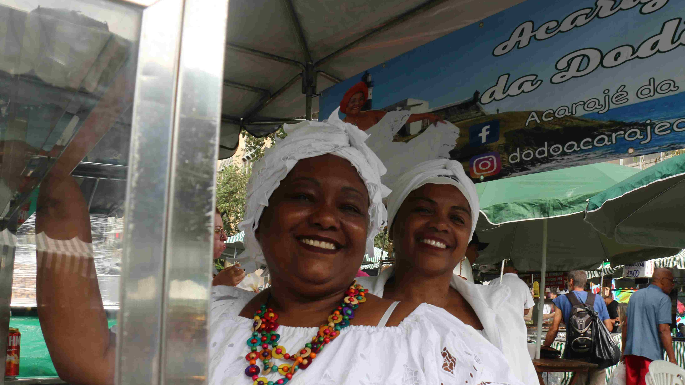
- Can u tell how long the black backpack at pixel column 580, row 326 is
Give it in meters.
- close to 0.429m
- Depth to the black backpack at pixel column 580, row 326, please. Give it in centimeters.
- That's 471.0cm.
